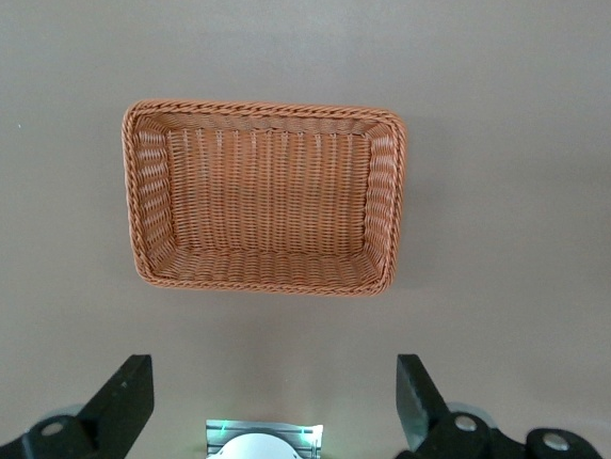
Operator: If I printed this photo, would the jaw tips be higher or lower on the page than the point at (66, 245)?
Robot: lower
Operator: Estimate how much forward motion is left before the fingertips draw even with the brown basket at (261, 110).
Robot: around 32.7 centimetres
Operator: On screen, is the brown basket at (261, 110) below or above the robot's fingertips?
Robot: above
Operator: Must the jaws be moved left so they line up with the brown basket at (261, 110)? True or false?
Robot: true
